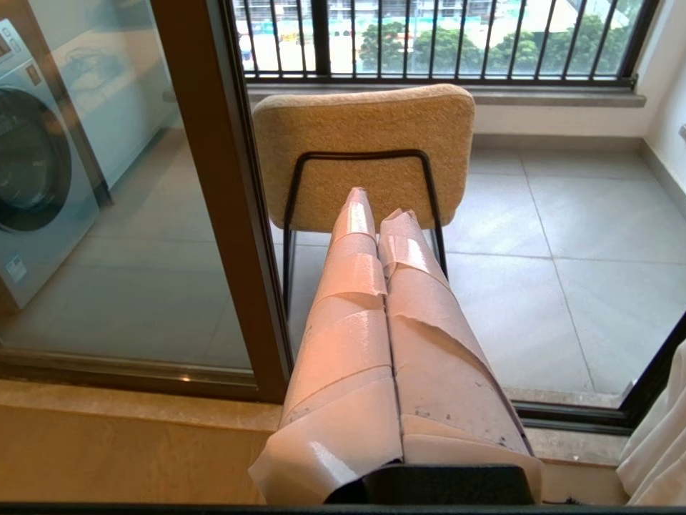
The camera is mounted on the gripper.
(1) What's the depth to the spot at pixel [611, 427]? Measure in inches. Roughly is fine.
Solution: About 51 in.
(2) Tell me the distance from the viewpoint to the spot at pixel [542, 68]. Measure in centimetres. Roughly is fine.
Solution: About 231 cm.
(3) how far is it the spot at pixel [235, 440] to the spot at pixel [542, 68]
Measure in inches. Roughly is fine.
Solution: About 87 in.
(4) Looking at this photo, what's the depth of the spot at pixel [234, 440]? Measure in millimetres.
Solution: About 1304 mm.
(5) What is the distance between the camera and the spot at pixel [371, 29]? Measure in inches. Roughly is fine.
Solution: About 91 in.
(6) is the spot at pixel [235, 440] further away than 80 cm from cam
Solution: Yes.
